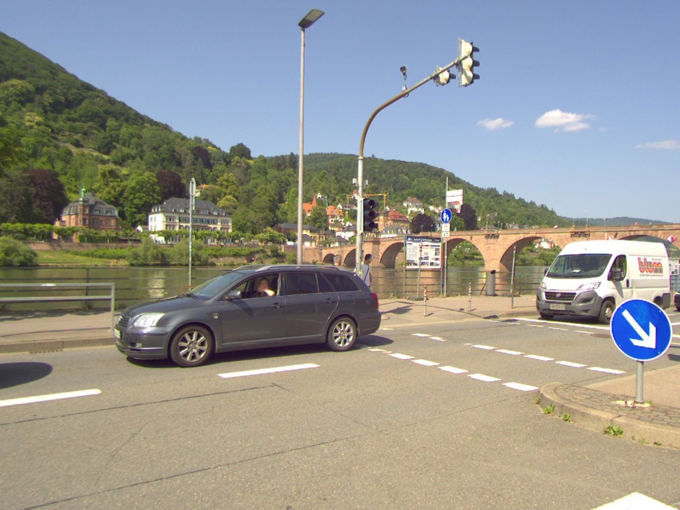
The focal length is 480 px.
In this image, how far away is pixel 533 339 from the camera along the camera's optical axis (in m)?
9.75

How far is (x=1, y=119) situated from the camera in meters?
10.6

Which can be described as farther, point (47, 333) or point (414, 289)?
point (414, 289)

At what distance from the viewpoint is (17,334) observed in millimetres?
8763

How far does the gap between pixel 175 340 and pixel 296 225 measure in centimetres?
552

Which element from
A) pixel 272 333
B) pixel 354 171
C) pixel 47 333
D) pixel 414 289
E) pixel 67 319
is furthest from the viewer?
pixel 414 289

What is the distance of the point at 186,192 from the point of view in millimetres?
13824

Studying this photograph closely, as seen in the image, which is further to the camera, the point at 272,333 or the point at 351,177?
the point at 351,177

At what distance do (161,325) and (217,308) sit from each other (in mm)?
853

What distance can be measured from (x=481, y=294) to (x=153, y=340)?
50.3 ft

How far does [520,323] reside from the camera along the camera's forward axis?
40.2 feet

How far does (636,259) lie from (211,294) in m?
13.5

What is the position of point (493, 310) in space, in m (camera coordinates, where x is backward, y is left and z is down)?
(-15.42, -4.90, 1.70)

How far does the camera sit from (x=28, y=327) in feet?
31.2

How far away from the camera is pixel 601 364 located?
733 cm

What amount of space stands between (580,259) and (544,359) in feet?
30.5

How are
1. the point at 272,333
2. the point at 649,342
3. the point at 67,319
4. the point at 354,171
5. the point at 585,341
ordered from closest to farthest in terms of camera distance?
1. the point at 649,342
2. the point at 272,333
3. the point at 585,341
4. the point at 67,319
5. the point at 354,171

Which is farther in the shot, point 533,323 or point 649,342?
point 533,323

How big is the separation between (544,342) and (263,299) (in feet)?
18.4

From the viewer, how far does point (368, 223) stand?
13.1 meters

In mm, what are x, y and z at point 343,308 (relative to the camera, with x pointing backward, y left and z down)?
(-8654, -62, 911)

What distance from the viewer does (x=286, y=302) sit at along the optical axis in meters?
8.02

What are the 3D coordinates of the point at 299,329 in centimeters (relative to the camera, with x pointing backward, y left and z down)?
(-827, 70, 123)
